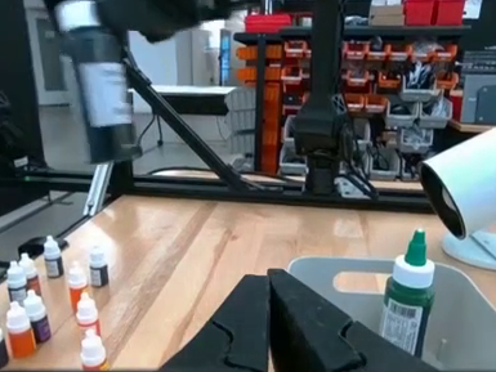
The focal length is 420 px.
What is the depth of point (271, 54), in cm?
242.3
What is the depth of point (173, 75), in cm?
461.6
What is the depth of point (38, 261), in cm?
52.1
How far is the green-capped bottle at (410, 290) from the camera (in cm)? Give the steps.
Real size ≈ 3.1 cm
Endpoints: (387, 286), (432, 295)
Size in pixels = √((432 - 387)² + (295 - 286)²) = 46 px
Depth = focal length · real size / size in pixels = 420 · 3.1 / 46 = 28.3 cm
